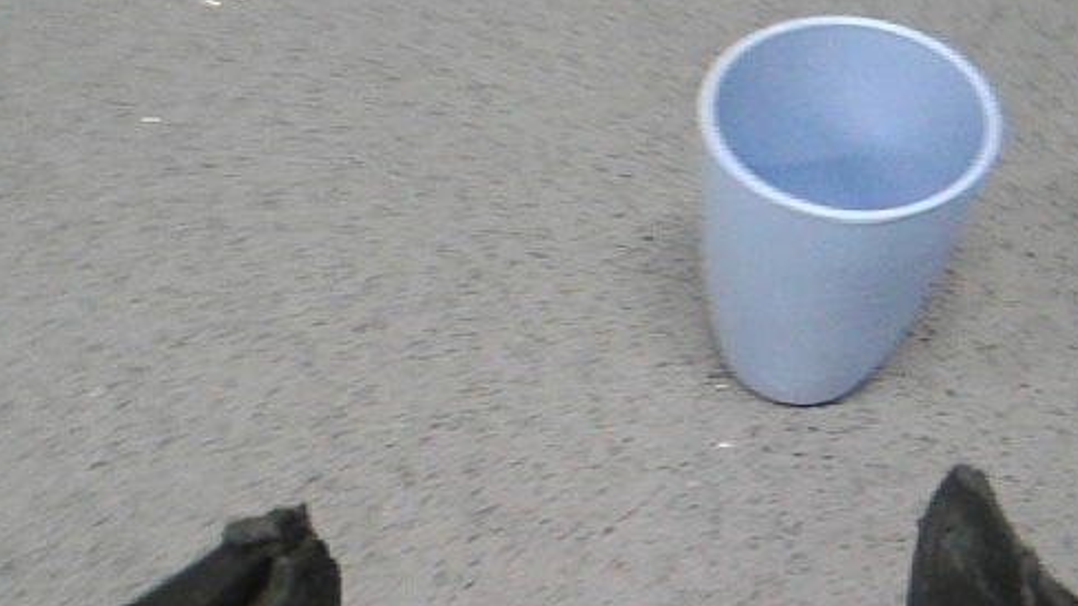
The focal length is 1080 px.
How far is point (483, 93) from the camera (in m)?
0.450
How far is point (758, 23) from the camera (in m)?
0.478
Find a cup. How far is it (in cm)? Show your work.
Pixel: (853, 129)
Edge pixels: (728, 366), (895, 26)
Span in the image = sqrt((895 - 728)**2 + (366 - 26)**2) = 379 px
Real span ~ 11.4 cm
Distance from the camera = focal length * real span / span in the image = 1080 * 11.4 / 379 = 32.5 cm
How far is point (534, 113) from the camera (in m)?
0.443
